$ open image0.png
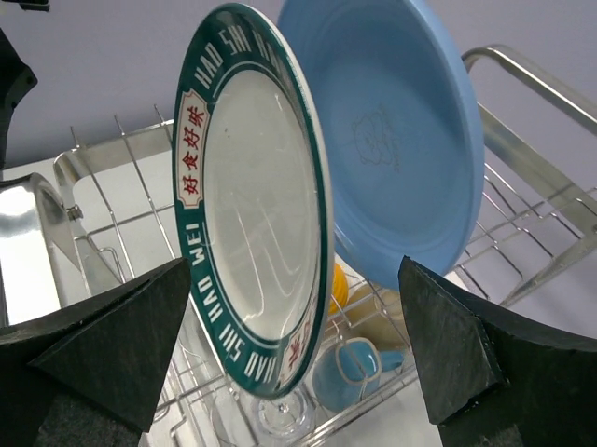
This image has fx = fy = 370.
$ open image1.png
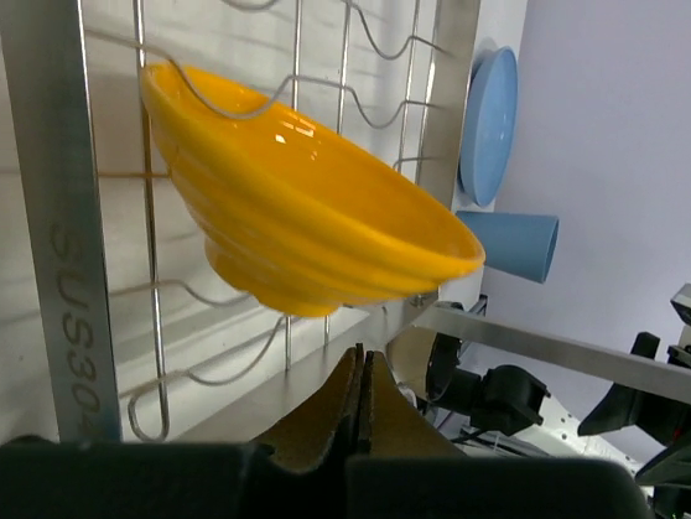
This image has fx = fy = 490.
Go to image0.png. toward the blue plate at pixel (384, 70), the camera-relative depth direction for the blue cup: closer
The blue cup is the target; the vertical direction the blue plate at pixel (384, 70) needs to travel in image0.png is down.
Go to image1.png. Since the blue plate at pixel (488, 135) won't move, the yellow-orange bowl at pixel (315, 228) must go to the right in the image to meet it.
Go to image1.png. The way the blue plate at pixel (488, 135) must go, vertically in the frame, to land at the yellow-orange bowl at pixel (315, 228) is down.
